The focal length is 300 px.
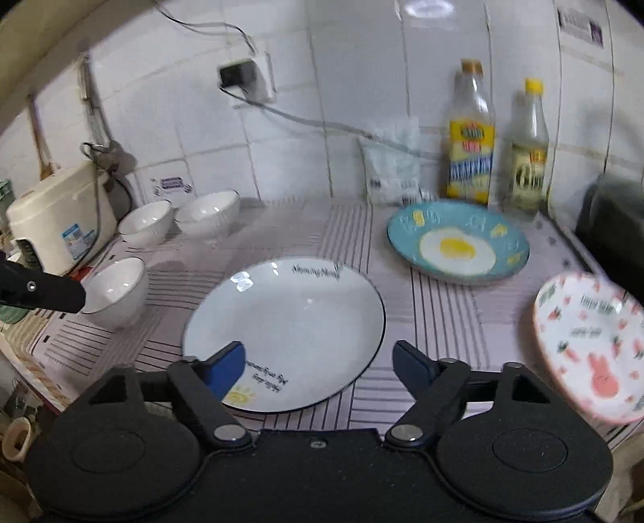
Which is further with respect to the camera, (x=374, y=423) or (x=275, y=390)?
(x=275, y=390)

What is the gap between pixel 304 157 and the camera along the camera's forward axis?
0.525m

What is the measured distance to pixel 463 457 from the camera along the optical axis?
0.148ft

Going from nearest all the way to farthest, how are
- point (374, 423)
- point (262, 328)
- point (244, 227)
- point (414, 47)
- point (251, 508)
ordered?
point (251, 508)
point (374, 423)
point (262, 328)
point (414, 47)
point (244, 227)

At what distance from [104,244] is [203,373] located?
0.653 m

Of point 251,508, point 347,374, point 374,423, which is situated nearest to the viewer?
point 251,508

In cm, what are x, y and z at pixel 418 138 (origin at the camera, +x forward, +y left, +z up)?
(43.9, -16.6, 23.0)

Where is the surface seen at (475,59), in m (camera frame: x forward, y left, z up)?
(0.344, -0.259, 0.361)

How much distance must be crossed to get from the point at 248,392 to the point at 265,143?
0.443 metres

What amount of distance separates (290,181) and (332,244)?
0.201m

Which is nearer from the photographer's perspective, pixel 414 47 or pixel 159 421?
pixel 159 421

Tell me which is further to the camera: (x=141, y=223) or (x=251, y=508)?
(x=141, y=223)

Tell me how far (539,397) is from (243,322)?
298mm

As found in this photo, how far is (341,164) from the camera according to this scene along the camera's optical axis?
524mm

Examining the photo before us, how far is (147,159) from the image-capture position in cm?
55.7

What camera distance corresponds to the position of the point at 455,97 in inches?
15.65

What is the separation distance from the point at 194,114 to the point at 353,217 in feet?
1.225

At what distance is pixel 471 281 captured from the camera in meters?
0.316

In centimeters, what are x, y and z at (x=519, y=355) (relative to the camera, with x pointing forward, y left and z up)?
(24.9, -20.7, -8.1)

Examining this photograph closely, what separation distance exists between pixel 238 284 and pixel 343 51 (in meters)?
0.403

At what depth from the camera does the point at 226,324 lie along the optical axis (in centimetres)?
31.3

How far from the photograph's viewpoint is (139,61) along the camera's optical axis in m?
0.399

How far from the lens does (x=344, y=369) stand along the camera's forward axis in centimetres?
26.1
